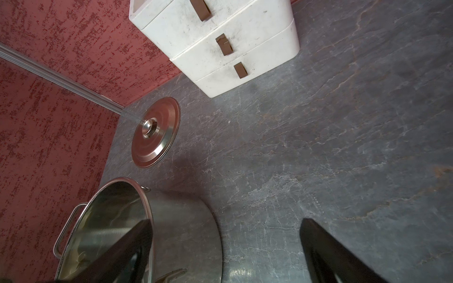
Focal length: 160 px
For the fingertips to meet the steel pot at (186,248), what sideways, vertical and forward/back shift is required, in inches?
left by 2.2 inches, down by 6.0 inches, forward by 3.1 inches
